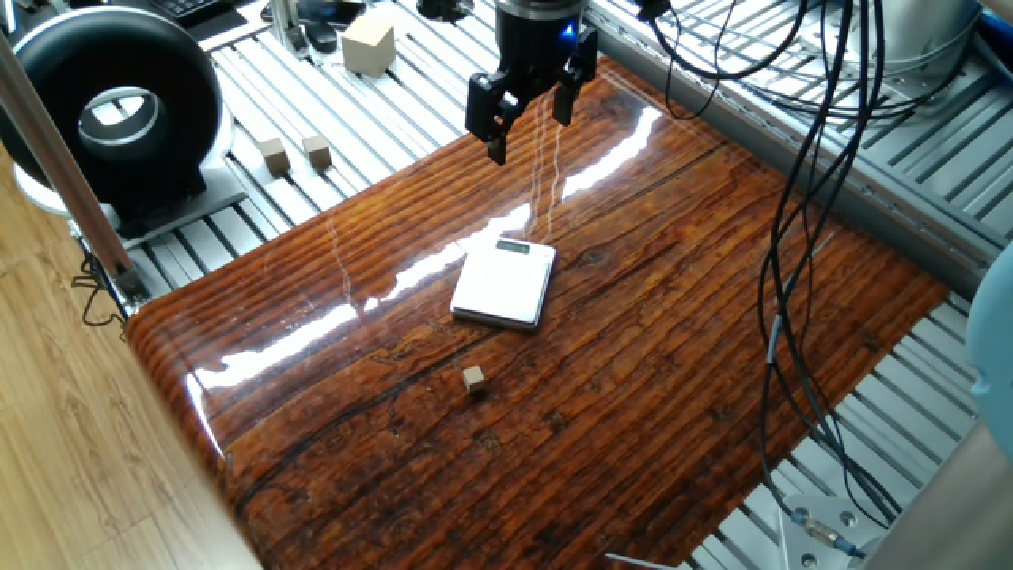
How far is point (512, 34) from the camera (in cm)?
61.8
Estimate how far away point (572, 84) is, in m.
0.704
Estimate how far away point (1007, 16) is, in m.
0.358
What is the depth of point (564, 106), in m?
0.744
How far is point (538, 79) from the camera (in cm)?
66.0
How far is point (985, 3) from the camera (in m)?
0.367
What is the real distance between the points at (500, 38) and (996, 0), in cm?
37.6
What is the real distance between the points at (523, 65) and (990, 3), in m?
0.366
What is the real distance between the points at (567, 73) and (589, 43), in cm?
3.6
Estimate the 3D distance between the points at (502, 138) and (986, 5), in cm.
40.7
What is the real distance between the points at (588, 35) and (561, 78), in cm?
4.7
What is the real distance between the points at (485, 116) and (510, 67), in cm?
4.8
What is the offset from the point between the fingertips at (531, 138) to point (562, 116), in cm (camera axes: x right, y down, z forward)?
3.3, -2.5, 1.1
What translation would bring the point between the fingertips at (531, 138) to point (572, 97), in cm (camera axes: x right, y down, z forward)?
4.0, -3.8, -1.4
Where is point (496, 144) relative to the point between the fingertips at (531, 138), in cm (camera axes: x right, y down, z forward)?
-3.5, 1.5, -4.4
